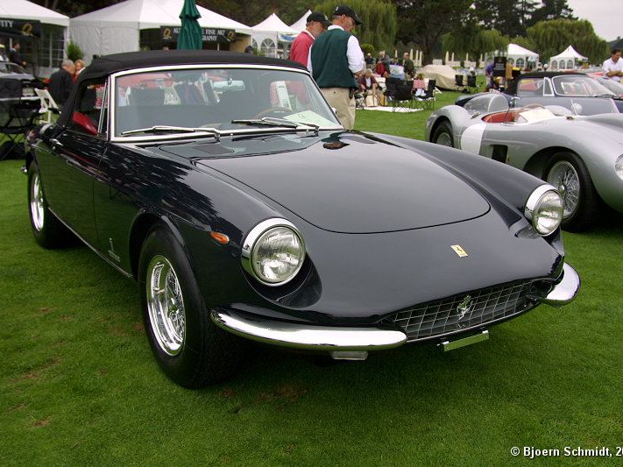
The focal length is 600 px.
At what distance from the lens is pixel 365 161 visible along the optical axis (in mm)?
3146

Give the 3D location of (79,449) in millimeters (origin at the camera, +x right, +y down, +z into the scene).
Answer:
(-905, 840, 2304)

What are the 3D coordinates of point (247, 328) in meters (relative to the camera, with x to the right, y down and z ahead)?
(-0.24, 0.35, 2.23)

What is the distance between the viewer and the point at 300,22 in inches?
1187

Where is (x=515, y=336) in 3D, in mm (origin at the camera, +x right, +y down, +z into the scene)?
(1127, 571, 3320)

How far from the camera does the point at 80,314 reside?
3561mm

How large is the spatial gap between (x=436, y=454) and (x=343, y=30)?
4984 mm

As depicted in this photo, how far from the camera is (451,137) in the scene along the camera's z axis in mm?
7436

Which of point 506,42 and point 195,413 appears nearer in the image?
point 195,413

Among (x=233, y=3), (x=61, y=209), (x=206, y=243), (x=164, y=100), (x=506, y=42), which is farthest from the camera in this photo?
(x=506, y=42)

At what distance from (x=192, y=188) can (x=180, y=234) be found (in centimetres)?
21

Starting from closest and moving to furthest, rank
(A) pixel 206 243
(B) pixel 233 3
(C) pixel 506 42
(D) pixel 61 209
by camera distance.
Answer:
1. (A) pixel 206 243
2. (D) pixel 61 209
3. (B) pixel 233 3
4. (C) pixel 506 42

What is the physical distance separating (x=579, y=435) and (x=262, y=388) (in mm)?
1347

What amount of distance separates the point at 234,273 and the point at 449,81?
31626mm

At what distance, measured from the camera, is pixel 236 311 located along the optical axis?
229 cm

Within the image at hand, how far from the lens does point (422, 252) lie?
2447mm

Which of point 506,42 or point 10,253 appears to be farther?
point 506,42

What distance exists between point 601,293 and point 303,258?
2.63 metres

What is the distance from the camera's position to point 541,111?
21.0 feet

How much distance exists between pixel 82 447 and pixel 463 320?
62.8 inches

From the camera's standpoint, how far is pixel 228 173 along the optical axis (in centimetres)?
275

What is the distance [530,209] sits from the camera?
2.94m

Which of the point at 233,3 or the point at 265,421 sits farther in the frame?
the point at 233,3
